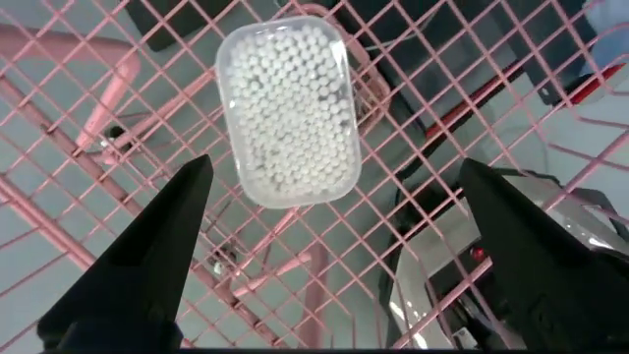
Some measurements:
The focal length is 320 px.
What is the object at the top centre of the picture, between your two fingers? A clear container of small white pieces
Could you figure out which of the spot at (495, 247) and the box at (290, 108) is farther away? the box at (290, 108)
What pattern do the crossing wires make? They form a lattice of diamond-shaped openings.
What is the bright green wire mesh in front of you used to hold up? The wire mesh isn't green; it's pink.
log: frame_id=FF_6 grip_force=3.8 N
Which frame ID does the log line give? FF_6
